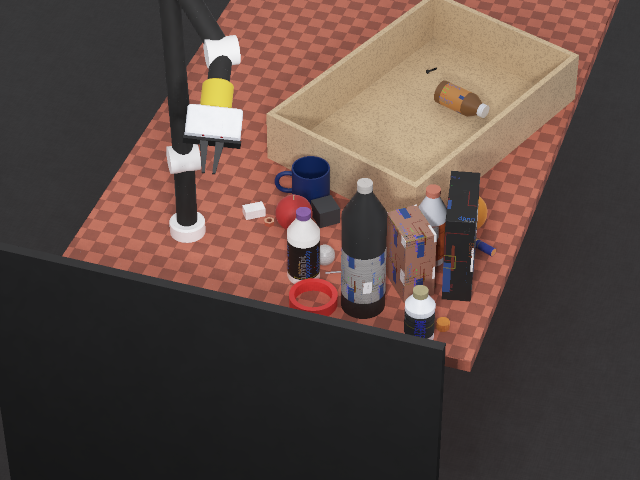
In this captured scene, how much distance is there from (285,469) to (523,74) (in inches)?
48.08

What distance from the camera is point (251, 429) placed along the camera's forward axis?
388.0 centimetres

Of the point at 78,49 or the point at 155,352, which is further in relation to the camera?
the point at 78,49

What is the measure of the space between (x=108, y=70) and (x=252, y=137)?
1.584 m

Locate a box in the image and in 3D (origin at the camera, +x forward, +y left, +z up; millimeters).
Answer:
[410,251], at (4007, -177, -23)

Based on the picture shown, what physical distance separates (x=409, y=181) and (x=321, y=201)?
0.659ft

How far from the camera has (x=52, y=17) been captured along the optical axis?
6202 mm

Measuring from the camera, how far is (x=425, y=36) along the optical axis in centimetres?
475.4

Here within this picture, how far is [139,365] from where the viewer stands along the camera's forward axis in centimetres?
386.9

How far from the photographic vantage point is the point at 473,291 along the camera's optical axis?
4118 millimetres

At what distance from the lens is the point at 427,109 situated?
180.20 inches

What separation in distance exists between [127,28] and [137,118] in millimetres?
453

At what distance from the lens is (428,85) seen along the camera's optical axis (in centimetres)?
464.6

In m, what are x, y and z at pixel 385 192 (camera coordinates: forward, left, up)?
(4.251, -0.136, 0.099)

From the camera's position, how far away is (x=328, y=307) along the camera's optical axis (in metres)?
4.047

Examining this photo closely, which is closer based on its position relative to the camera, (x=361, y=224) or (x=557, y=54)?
(x=361, y=224)

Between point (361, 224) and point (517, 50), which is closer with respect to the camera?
point (361, 224)

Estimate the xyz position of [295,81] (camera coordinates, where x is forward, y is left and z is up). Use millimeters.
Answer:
(4664, 56, 361)
